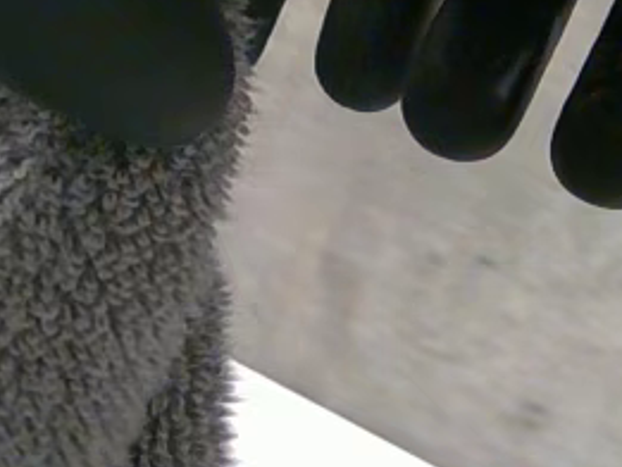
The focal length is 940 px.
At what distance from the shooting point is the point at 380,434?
78.0 centimetres

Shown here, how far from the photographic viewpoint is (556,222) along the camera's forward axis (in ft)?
2.332

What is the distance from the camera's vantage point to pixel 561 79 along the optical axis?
699mm

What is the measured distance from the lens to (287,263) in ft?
2.629

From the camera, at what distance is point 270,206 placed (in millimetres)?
803

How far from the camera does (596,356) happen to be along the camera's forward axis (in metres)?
0.708

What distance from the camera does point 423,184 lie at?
29.48 inches

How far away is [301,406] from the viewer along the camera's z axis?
2.572 ft
